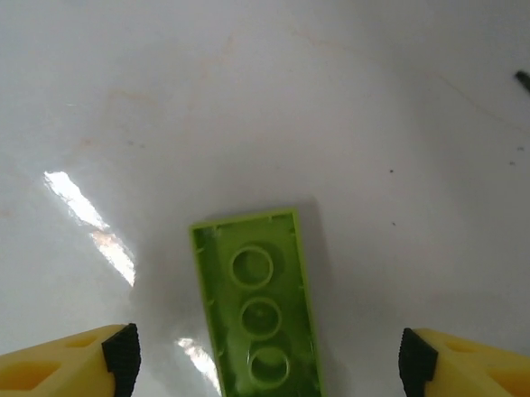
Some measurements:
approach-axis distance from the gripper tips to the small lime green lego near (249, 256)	2 cm.
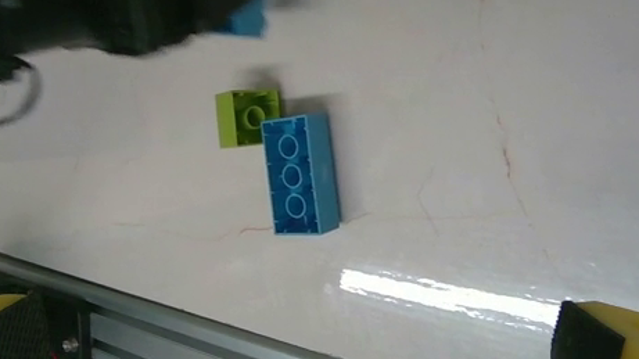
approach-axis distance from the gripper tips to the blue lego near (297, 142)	19 cm.
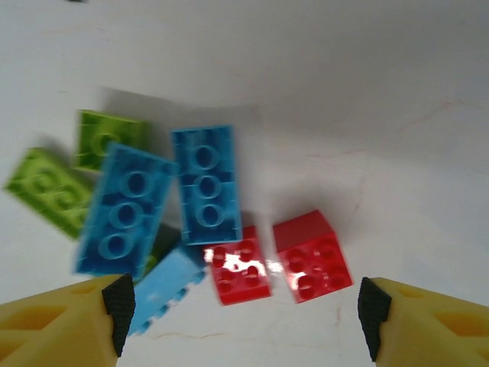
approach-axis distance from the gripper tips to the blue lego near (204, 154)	8 cm.
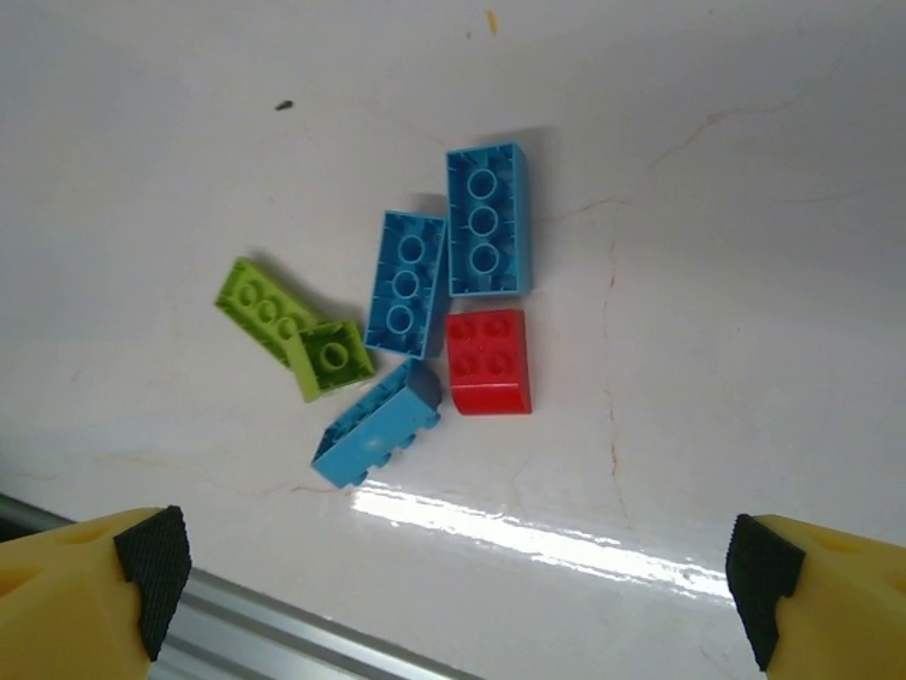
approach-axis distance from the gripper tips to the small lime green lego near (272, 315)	20 cm.
